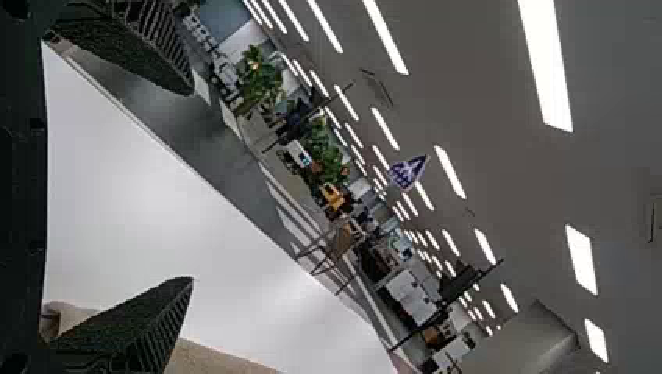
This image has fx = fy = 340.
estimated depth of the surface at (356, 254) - 750 cm
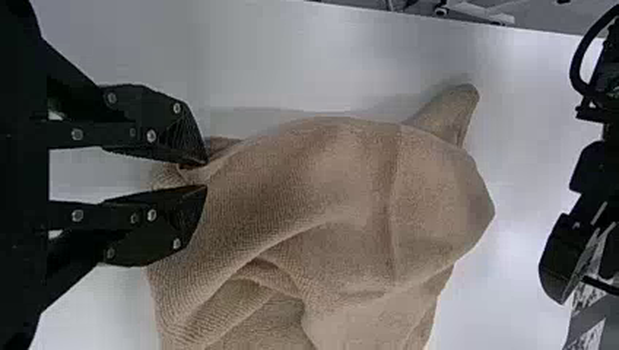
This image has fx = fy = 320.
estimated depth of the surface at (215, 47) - 21 cm
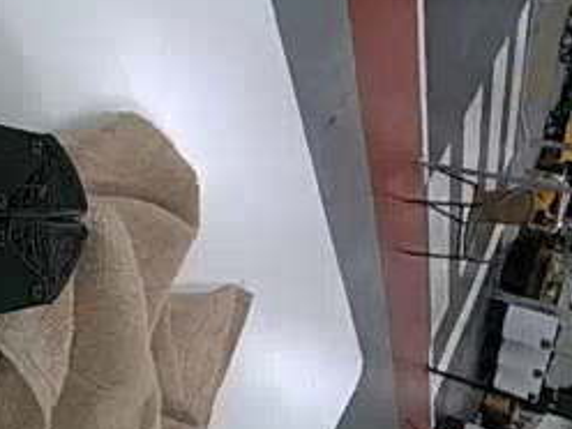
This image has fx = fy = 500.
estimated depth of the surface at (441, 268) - 485 cm
